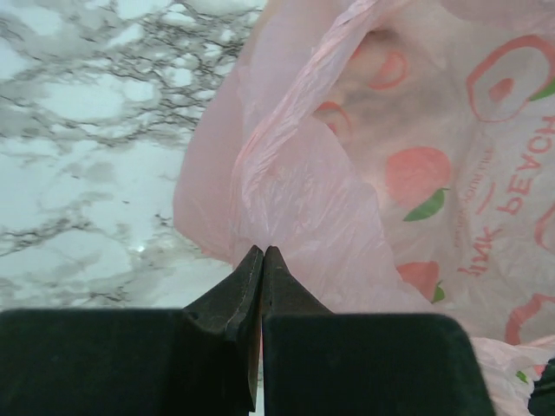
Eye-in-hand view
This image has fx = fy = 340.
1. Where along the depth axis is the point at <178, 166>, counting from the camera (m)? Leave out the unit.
0.335
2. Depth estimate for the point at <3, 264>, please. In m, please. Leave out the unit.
0.306
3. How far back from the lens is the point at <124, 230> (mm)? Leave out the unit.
320
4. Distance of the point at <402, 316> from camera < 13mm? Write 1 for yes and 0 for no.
0
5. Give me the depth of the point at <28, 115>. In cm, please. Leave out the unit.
33.0
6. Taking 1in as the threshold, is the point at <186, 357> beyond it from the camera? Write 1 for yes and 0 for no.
1
